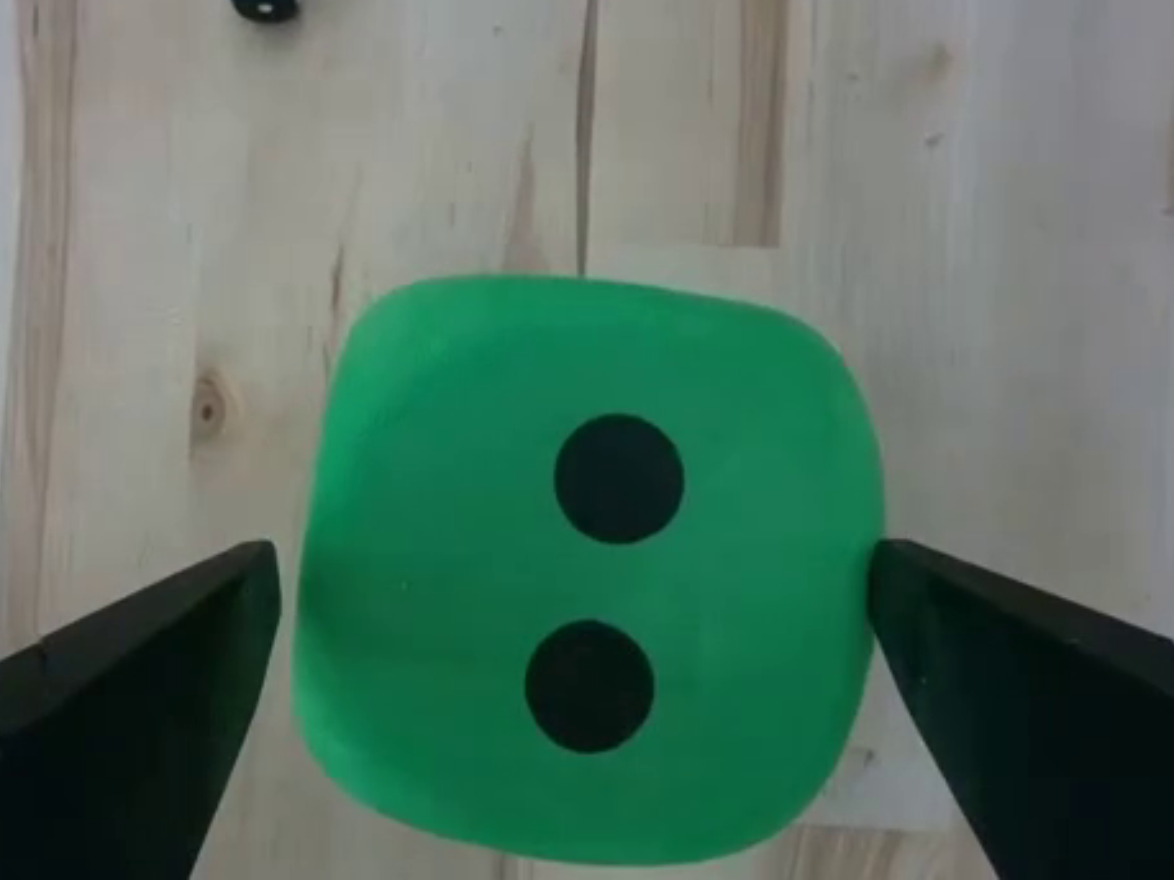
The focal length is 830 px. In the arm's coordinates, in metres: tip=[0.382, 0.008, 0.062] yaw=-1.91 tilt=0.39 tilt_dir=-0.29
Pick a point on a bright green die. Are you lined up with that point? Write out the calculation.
Bright green die: pixel (588, 596)
Going straight down, the gripper lands at: (579, 570)
Offset right in the image ≈ 0.001 m
Offset up in the image ≈ -0.003 m
Image right, in the arm's axes = (cos(yaw), sin(yaw)) = (cos(-1.91), sin(-1.91)) = (-0.333, -0.943)
Image up, in the arm's axes = (-sin(yaw), cos(yaw)) = (0.943, -0.333)
Move = offset right × image right + offset up × image up = 0.001 × (-0.333, -0.943) + (-0.003) × (0.943, -0.333) = (-0.003, 0.000) m
Goal = tip + move = (0.382, 0.008) + (-0.003, 0.000) = (0.379, 0.008) m
Distance to move = √((-0.003)² + 0.000²) = 0.003 m
Lined up (within 0.02 m)? 0.003 < 0.02, so yes
